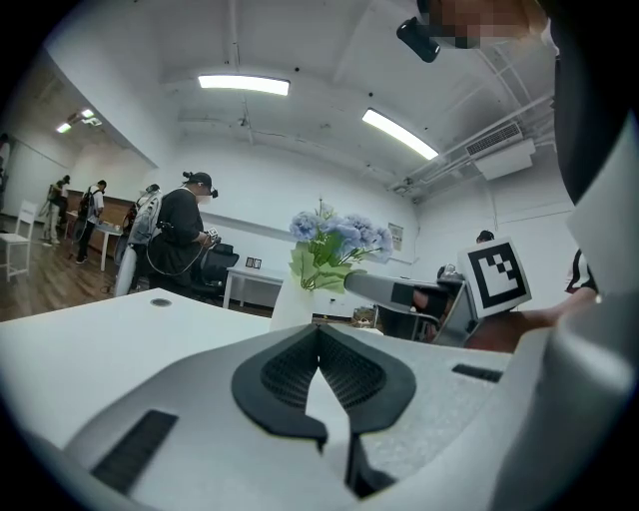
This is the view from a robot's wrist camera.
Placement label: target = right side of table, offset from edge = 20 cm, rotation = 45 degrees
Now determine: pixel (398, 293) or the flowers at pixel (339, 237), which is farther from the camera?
the flowers at pixel (339, 237)

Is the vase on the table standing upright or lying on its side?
The vase is standing upright.

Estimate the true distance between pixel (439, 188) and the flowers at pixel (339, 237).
12.6ft

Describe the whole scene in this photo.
A gripper with dark ribbed fingers is in front of a white table that holds a white vase of bluish-purple flowers. Behind it is a white-walled room with bright ceiling lights and a wooden-looking floor. Several people are standing around, some wearing backpacks, and a black-and-white square marker is visible on the right.

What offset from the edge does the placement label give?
20 cm

